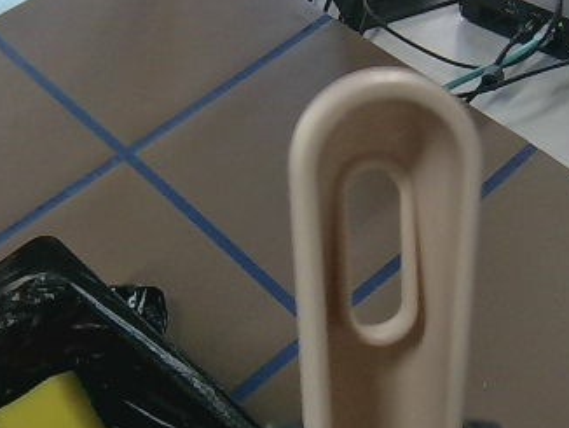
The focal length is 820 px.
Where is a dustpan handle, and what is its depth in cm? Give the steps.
Pixel: (381, 383)
Edge pixels: (302, 375), (463, 375)
Size in pixels = 463 - 302 = 161 px
Actual size ≈ 2.9 cm
Distance from the camera = focal length × actual size / size in pixels = 820 × 2.9 / 161 = 14.8 cm
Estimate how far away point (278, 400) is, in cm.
54.5
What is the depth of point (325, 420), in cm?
15.0
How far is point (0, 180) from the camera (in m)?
0.668
